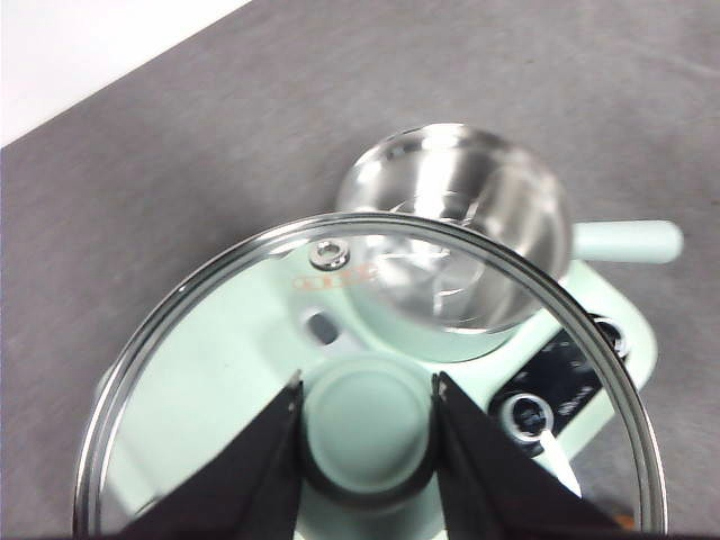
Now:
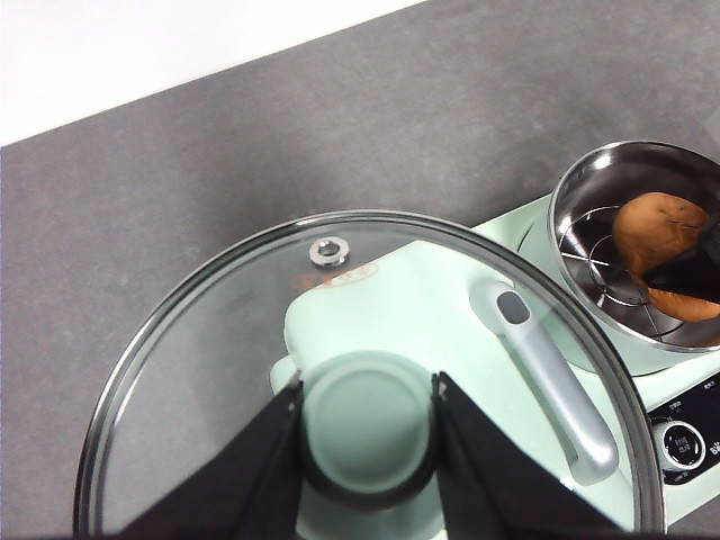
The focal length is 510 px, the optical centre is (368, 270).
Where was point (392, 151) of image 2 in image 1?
[211, 184]
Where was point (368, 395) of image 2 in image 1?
moved
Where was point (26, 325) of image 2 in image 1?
out of view
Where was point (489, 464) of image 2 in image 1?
on the gripper
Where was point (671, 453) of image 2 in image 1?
[520, 427]
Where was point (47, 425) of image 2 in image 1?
out of view
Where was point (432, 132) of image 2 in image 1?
[249, 154]
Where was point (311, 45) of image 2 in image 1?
[104, 93]
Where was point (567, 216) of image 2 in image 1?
hidden
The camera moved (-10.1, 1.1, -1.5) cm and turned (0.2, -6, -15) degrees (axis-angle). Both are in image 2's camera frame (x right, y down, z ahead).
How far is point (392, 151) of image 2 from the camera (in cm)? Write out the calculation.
In image 1: (211, 184)
Lens distortion: small
Without the rotation = (211, 184) rotated by (-0.2, 6, 15) degrees = (294, 158)
Shift in x = 294 - 392 = -98 px
Pixels from centre = 294 - 368 = -74 px
Depth = (focal length · move right - pixels from centre · move ahead) / shift = (510 · (-10.1) - (-74) · (-1.5)) / (-98) = (-5151 - 111) / (-98) = -5262 / (-98) = 53.7 cm
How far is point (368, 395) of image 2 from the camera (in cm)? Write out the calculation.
In image 1: it moved, so can't triangulate
Estimated depth ≈ 10.5 cm
